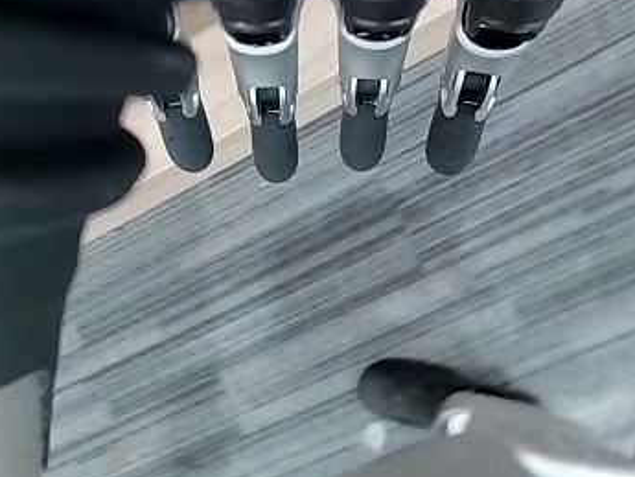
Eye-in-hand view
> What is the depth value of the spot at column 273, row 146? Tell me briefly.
About 18.0 cm from the camera.
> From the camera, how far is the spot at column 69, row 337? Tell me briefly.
66.8 cm.
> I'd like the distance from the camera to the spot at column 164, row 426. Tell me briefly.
Approximately 63.4 cm.
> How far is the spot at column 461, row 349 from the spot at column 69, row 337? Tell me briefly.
Around 45.2 cm.
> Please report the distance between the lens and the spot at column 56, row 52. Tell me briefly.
About 4.9 cm.
